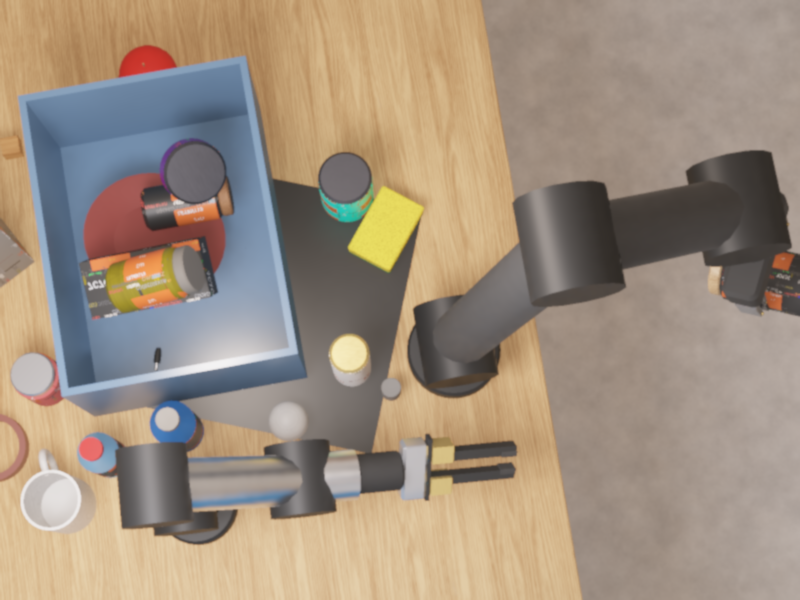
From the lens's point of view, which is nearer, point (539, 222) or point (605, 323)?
point (539, 222)

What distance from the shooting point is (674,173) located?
10.075ft

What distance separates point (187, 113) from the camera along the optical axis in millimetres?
2256

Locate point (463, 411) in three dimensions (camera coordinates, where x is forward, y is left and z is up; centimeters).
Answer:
(223.5, -8.8, -15.5)

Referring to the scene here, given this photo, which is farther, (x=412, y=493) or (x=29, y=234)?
(x=29, y=234)

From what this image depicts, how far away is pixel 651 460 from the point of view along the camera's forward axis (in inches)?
116.90

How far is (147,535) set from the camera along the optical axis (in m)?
2.203

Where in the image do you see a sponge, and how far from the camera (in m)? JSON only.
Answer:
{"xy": [386, 229], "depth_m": 2.254}

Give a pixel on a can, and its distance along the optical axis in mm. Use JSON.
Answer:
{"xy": [350, 359], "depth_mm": 2112}

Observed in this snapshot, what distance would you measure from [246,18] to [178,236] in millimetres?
352

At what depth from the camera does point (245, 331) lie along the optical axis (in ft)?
7.388

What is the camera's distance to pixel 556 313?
9.910 ft

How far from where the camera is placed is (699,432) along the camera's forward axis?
117.28 inches

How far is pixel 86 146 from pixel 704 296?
4.168 feet

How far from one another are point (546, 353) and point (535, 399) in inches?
30.47

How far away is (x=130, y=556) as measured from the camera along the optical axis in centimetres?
219.8

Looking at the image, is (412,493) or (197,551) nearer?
(412,493)

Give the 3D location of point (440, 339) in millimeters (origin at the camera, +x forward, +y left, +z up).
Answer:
(2076, -52, -51)

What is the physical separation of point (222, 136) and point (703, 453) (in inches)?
46.20
